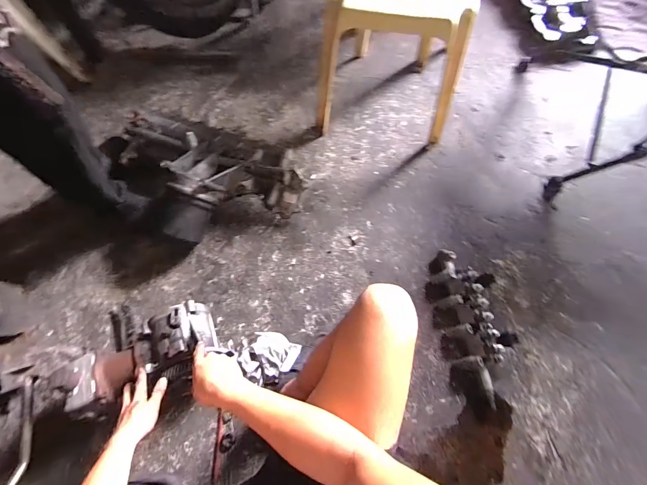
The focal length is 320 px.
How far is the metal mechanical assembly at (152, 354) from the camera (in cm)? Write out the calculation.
Opposite edges: (66, 395), (218, 343)
True size ~ 36.9 cm
Size in pixels = sqrt((218 - 66)**2 + (395 - 343)**2) = 161 px
Depth = focal length * true size / size in pixels = 320 * 36.9 / 161 = 73.3 cm
